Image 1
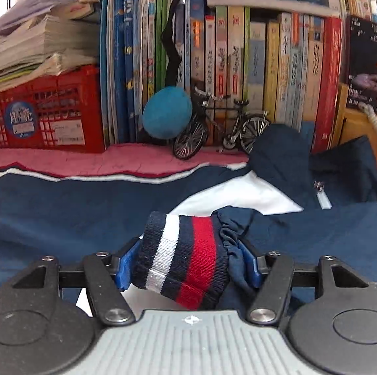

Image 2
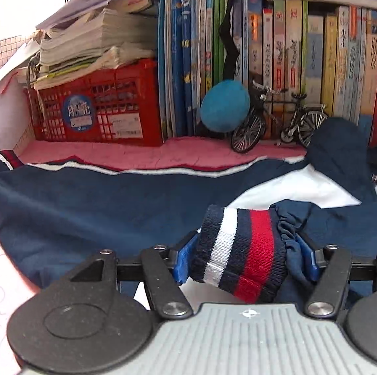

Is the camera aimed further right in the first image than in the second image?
yes
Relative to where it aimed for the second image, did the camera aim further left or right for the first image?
right
